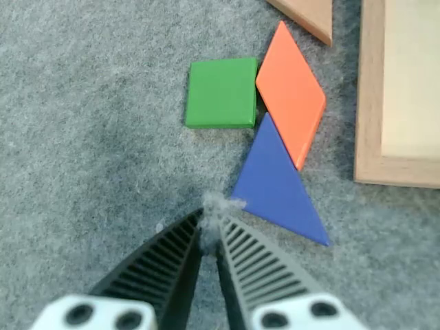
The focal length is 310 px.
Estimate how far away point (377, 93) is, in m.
0.132
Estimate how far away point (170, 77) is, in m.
0.180
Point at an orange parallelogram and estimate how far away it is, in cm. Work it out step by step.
Position in the image: (292, 104)
Opposite edges: (266, 107), (318, 82)
Span in pixels = √((318 - 266)² + (107 - 82)²) = 58 px
True span ≈ 2.5 cm
Distance from the camera = focal length × true span / span in pixels = 310 × 2.5 / 58 = 13.4 cm
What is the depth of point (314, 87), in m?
0.141
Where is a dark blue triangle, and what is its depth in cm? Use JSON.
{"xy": [275, 186], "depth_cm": 13.8}
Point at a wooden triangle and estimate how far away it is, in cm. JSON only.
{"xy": [309, 16], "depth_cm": 14.8}
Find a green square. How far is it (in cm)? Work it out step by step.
Position in the image: (221, 93)
Opposite edges: (221, 59), (221, 128)
Span in pixels = 128 - 59 = 69 px
True span ≈ 3.6 cm
Distance from the camera = focal length × true span / span in pixels = 310 × 3.6 / 69 = 16.2 cm
